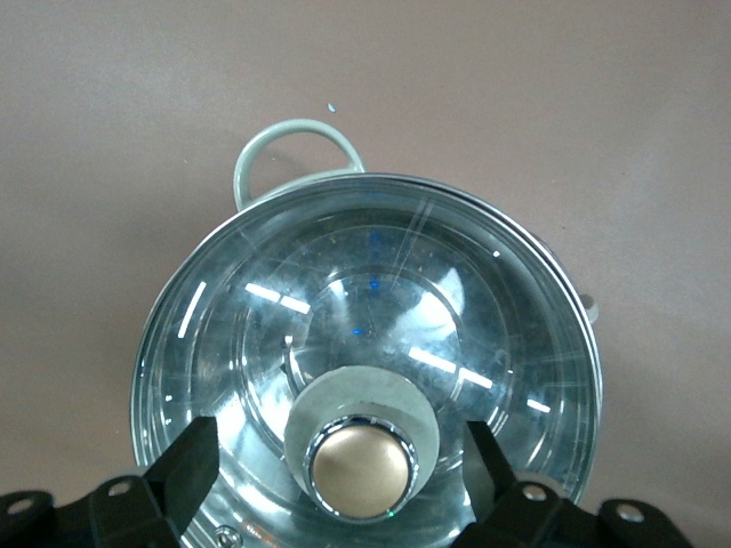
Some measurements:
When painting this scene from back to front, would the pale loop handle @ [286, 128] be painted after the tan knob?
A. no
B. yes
A
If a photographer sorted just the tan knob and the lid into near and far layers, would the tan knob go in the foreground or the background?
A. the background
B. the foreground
B
